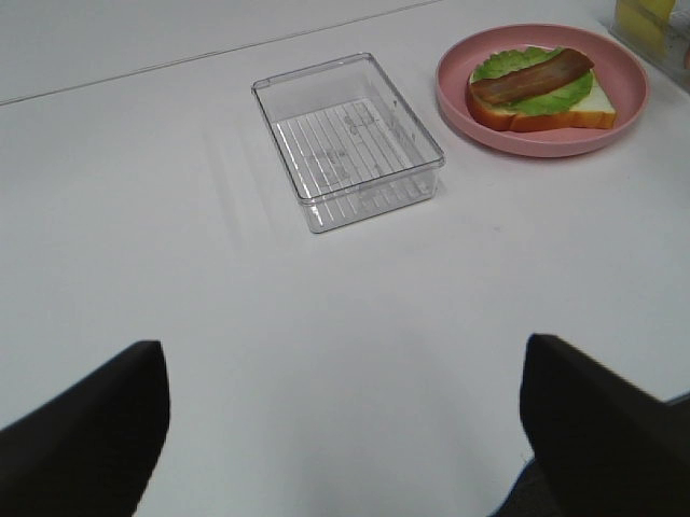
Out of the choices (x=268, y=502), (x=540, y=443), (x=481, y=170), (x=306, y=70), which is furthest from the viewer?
(x=306, y=70)

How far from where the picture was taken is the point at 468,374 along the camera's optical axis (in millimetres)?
378

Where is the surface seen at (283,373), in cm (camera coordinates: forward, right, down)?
(38.8, -4.4, 10.1)

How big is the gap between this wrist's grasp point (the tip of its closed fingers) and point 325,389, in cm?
26.8

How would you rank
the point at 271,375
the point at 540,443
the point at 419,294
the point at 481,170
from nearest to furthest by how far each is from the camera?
1. the point at 540,443
2. the point at 271,375
3. the point at 419,294
4. the point at 481,170

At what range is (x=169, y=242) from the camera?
0.48m

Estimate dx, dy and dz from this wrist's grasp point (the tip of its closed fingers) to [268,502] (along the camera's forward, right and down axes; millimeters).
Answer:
(212, -46, 134)

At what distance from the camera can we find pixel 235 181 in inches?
20.66

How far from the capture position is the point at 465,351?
1.276 ft

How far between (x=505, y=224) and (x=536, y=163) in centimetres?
8.8

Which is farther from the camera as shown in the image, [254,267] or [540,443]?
[254,267]

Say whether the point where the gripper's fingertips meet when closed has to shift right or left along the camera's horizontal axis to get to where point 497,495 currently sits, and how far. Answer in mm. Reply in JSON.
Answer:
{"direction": "right", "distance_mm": 94}

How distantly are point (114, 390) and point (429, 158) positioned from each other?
0.42 m

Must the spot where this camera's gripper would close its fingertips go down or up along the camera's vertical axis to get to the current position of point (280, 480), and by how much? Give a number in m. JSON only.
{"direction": "down", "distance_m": 0.124}

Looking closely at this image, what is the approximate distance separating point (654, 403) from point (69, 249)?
0.49m

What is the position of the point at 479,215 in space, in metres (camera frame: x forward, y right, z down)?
(0.474, 0.121, -0.017)

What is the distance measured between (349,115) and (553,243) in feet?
0.84

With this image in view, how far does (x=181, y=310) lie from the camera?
1.411 feet

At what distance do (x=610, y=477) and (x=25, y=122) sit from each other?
0.69 metres

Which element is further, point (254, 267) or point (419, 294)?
point (254, 267)

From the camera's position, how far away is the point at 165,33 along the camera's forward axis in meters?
0.72

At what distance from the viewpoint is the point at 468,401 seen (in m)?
0.36

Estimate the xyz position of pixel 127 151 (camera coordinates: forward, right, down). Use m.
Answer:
(0.566, -0.228, -0.088)

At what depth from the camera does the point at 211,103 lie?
611 mm

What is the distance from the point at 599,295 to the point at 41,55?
0.72 meters

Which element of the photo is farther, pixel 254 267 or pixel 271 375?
pixel 254 267

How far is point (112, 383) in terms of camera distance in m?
0.10
